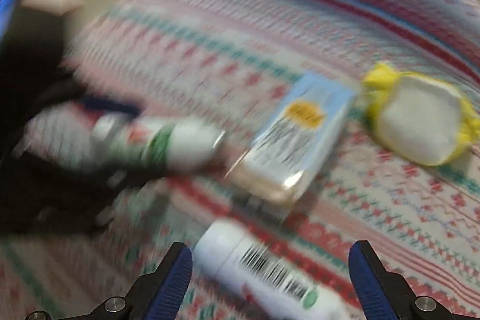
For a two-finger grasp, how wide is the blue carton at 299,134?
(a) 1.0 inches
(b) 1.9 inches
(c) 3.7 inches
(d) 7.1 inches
(b)
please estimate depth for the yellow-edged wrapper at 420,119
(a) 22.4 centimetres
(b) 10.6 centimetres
(a)
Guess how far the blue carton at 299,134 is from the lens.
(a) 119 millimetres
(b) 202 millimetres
(b)
